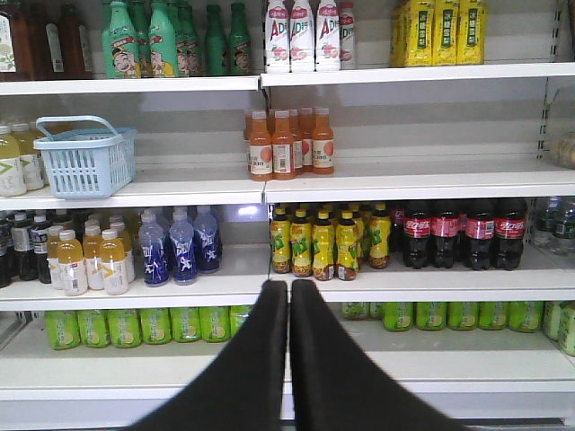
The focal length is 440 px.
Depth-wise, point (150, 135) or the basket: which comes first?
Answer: basket
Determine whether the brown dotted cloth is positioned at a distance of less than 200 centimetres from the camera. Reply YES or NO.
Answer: Not in this picture.
